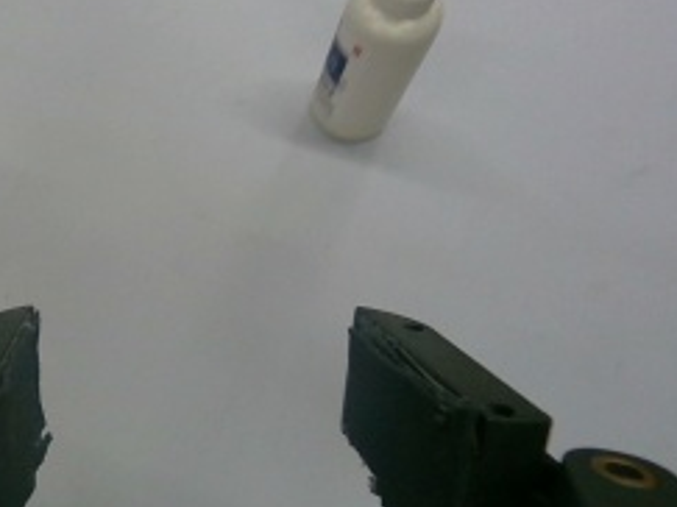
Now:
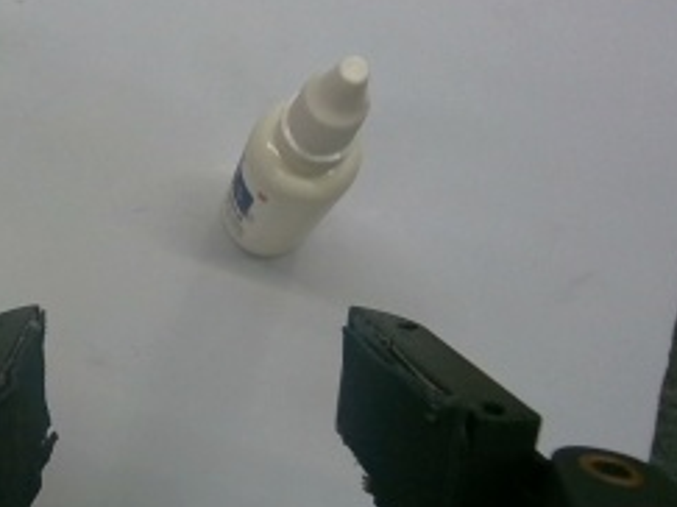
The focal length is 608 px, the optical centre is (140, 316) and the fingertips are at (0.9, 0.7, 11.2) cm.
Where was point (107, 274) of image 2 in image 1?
[209, 150]
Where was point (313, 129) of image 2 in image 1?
out of view
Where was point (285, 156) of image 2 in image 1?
out of view
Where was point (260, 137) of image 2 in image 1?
out of view
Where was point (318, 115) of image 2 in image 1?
out of view
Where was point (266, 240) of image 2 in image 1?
[354, 117]
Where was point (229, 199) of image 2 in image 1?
[321, 82]
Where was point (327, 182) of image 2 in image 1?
[418, 25]
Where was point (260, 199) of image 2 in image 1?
[355, 54]
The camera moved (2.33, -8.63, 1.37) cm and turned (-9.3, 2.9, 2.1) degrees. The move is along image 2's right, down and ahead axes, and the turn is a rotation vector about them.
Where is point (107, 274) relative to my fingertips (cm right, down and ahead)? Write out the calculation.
In image 1: (209, 150)
Lens distortion: small
Without the rotation = (209, 150) rotated by (9.3, -2.9, -2.1) degrees = (173, 37)
Disparity in y = 37 - 274 = -237 px
Pixels from centre = 37 - 316 = -279 px
Depth = (focal length · move down - pixels from centre · move ahead) / disparity = (608 · (-8.63) - (-279) · 1.37) / (-237) = (-5247.04 - (-382.23)) / (-237) = -4864.81 / (-237) = 20.5 cm
Right of the camera = (x - centre x) · depth / focal length = (107 - 140) · 20.5 / 608 = -1.1 cm
Down from the camera = (y - centre y) · depth / focal length = (274 - 316) · 20.5 / 608 = -1.4 cm
From the fingertips = (right, down, depth) - fingertips = (-1.1, -1.4, 20.5) - (0.9, 0.7, 11.2) = (-2.0, -2.1, 9.3) cm
If I closed now, would that point be between the fingertips? no
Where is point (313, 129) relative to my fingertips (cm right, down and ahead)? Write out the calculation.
In image 1: out of view, so can't triangulate
Depth by eye ≈ 14.5 cm
Right of the camera = (x - centre x) · depth / focal length = (313 - 140) · 14.5 / 608 = 4.1 cm
Down from the camera = (y - centre y) · depth / focal length = (129 - 316) · 14.5 / 608 = -4.5 cm
From the fingertips = (right, down, depth) - fingertips = (4.1, -4.5, 14.5) - (0.9, 0.7, 11.2) = (3.2, -5.2, 3.3) cm
If I closed now, would that point be between the fingertips? no
